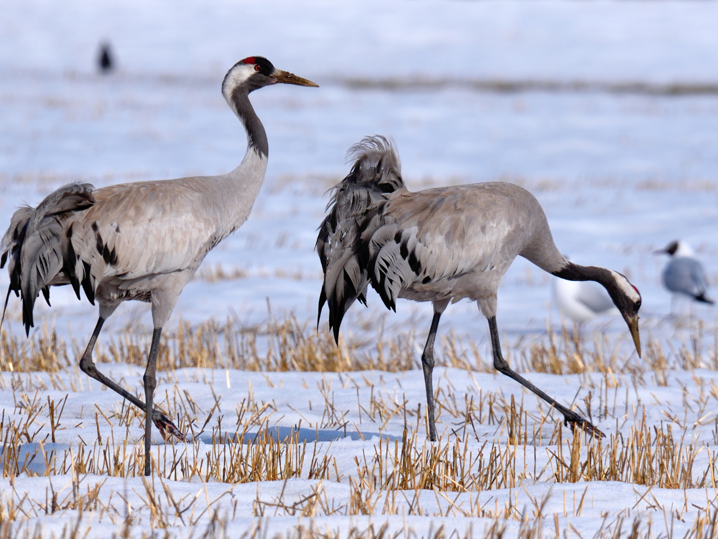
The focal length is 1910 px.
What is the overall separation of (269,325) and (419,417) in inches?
245

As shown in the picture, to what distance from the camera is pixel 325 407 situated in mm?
9632

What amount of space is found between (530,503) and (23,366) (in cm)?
593

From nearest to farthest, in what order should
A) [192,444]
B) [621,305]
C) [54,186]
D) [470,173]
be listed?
[192,444], [621,305], [54,186], [470,173]

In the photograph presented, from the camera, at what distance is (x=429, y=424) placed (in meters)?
8.80

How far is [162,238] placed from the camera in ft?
29.0

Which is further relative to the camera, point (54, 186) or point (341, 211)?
point (54, 186)

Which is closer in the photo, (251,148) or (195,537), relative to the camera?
(195,537)

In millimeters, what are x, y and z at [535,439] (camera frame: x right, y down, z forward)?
(767, 741, 8350)

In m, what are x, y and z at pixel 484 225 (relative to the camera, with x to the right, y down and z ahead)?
(0.61, -0.21, 9.36)

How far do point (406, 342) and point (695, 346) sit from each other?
2054 mm

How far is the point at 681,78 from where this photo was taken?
251 feet

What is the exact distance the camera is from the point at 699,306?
63.7ft

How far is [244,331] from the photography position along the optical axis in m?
15.2

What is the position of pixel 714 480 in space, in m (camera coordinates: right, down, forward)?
(1.29, 0.77, 6.96)

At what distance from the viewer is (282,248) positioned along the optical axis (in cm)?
2410

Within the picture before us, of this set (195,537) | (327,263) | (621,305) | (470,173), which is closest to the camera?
(195,537)

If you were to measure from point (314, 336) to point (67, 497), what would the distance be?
893cm

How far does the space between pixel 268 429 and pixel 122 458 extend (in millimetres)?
1782

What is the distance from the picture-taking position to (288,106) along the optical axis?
57642 mm

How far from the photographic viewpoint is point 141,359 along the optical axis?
495 inches

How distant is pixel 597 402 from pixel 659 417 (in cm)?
99

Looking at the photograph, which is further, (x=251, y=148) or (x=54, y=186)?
(x=54, y=186)
